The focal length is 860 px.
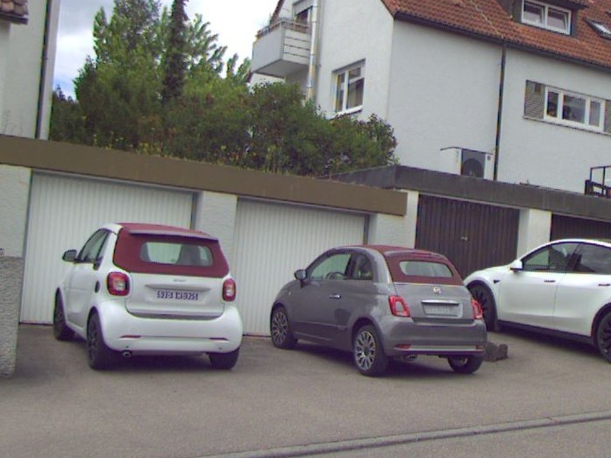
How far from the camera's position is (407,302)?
33.0ft

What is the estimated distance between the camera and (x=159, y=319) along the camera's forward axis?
30.6ft

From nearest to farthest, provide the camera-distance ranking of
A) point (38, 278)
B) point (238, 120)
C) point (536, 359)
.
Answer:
1. point (536, 359)
2. point (38, 278)
3. point (238, 120)

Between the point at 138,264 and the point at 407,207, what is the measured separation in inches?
264

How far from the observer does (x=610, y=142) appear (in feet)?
82.7

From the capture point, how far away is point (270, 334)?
1221 centimetres

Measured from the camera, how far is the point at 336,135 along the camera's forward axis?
2001 cm

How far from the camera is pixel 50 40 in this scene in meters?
17.3

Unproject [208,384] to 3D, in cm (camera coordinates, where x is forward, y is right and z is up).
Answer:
(896, -101, -156)

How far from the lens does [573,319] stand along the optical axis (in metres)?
12.2

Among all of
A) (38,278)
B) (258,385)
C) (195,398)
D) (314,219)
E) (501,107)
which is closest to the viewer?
(195,398)

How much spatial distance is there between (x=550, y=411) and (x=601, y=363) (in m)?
3.25

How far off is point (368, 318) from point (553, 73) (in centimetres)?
1637

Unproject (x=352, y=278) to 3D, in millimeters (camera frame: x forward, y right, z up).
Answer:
(10691, 589, -598)

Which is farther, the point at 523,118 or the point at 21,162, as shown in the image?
the point at 523,118

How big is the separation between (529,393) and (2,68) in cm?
1218

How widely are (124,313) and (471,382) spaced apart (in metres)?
3.89

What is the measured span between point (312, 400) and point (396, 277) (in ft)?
8.01

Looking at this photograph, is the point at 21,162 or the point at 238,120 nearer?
the point at 21,162

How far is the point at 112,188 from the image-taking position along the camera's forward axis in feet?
41.2

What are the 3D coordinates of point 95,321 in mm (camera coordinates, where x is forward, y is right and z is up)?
(9048, -2181, -930)

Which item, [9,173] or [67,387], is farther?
[9,173]

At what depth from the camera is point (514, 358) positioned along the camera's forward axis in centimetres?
1150
